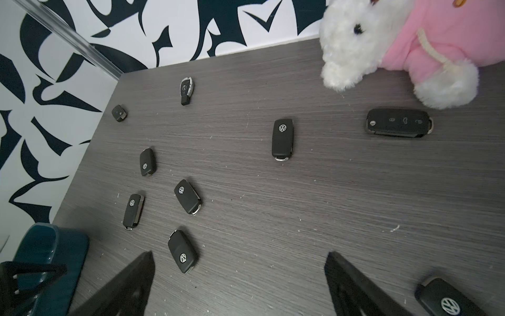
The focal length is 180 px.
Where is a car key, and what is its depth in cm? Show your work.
Pixel: (392, 122)
Edges: (399, 136), (400, 108)
Size in pixels = sqrt((400 - 399)**2 + (136 - 108)**2) = 28 px
Actual size ~ 3.6 cm
Distance from the camera = focal length * actual size / size in pixels = 180 * 3.6 / 28 = 23.1 cm
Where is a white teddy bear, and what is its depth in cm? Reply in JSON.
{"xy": [434, 38], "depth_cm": 21.2}
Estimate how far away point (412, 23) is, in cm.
20.7
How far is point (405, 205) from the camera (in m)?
0.217
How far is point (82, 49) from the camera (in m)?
0.579
